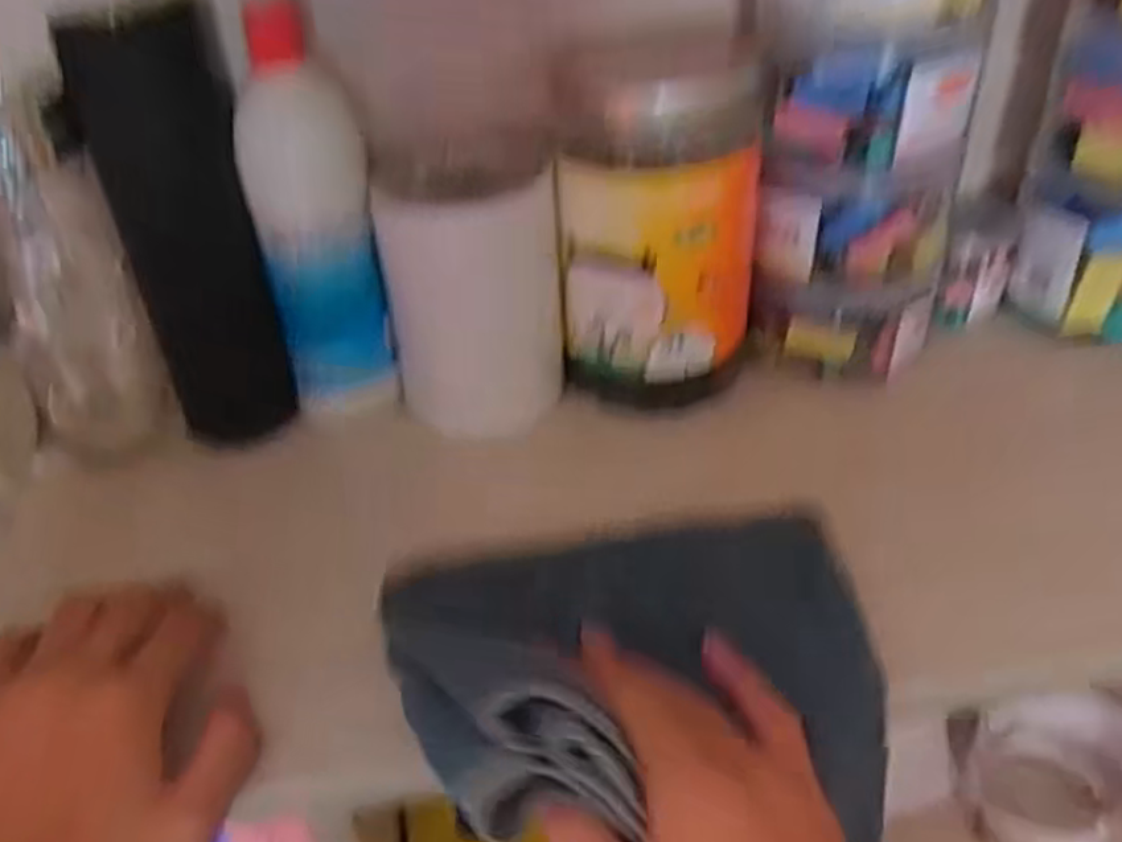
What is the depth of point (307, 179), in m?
0.463
